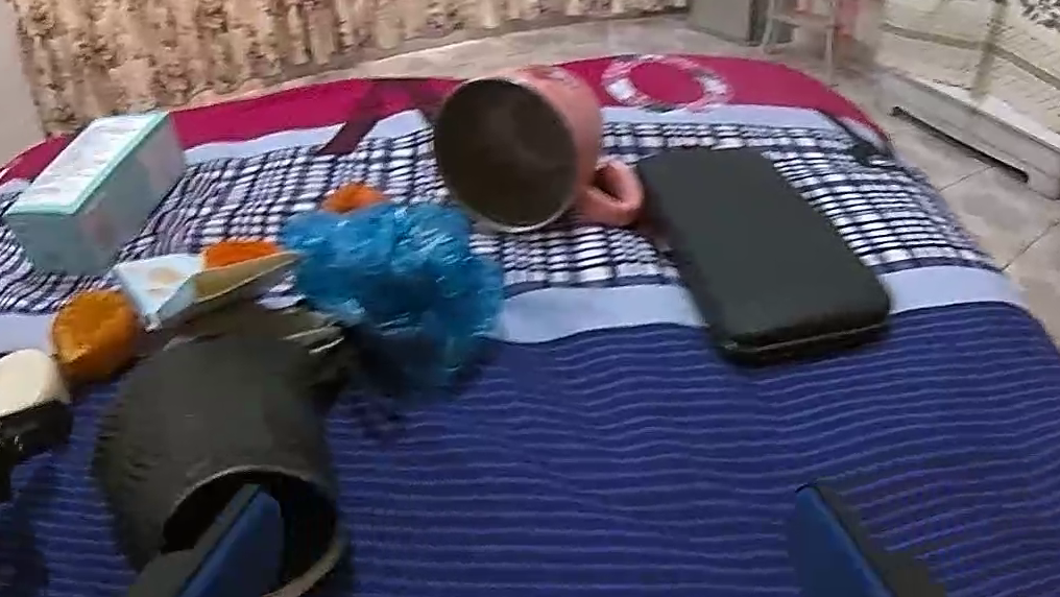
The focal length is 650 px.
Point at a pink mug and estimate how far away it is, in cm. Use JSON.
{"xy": [519, 141], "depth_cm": 29.3}
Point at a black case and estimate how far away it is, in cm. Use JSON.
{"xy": [779, 287], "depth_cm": 24.7}
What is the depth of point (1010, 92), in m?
1.376
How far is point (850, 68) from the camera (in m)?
2.141
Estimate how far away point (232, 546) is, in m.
0.089
